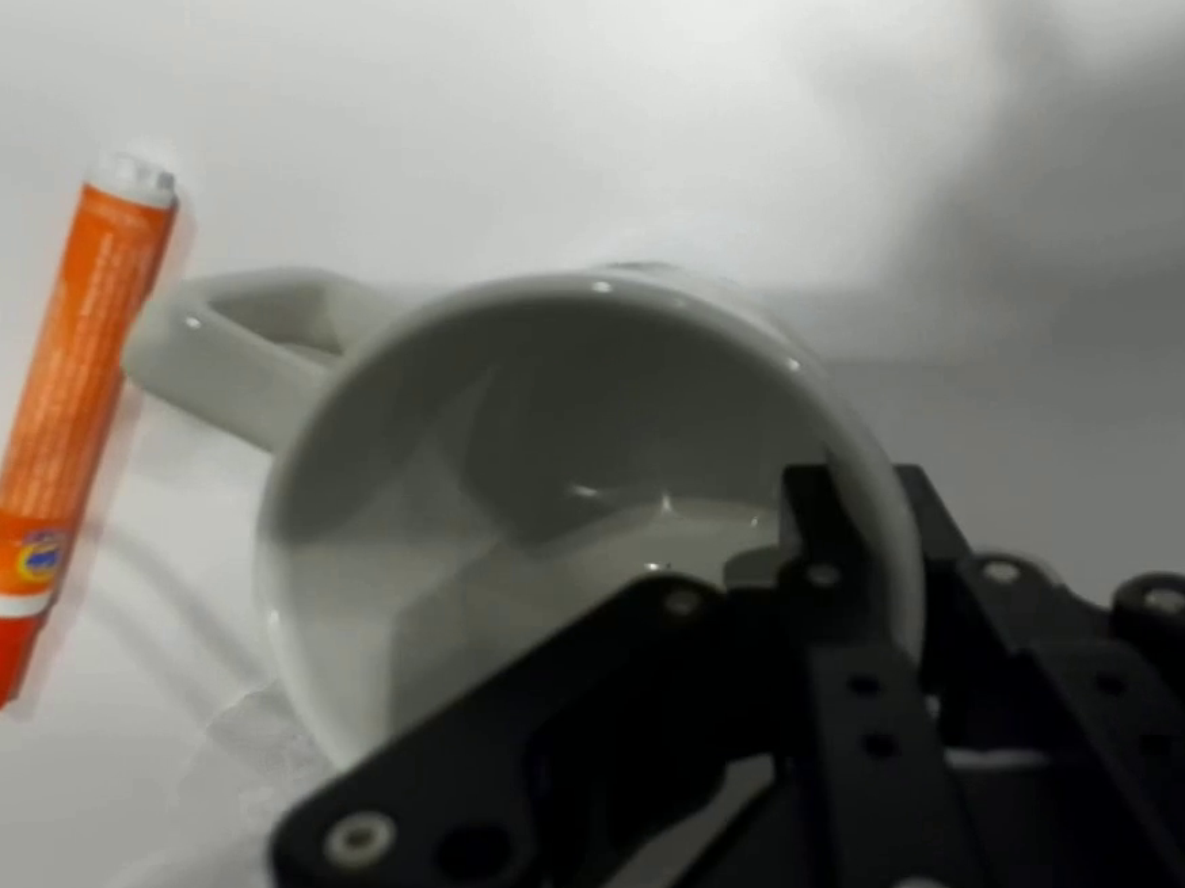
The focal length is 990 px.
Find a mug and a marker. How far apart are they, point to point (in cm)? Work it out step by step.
Mug: pixel (593, 407), depth ~ 21.5 cm
Marker: pixel (67, 435), depth ~ 21.5 cm
Offset across the image ~ 11.4 cm
Depth offset = 21.5 - 21.5 = 0.0 cm
Distance = sqrt(offset across the image**2 + depth offset**2) = sqrt(11.4**2 + 0.0**2) = 11.4 cm
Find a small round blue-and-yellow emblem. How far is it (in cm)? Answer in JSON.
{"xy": [42, 555], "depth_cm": 22.1}
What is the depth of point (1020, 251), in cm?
22.4
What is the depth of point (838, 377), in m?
0.23
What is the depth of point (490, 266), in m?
0.22
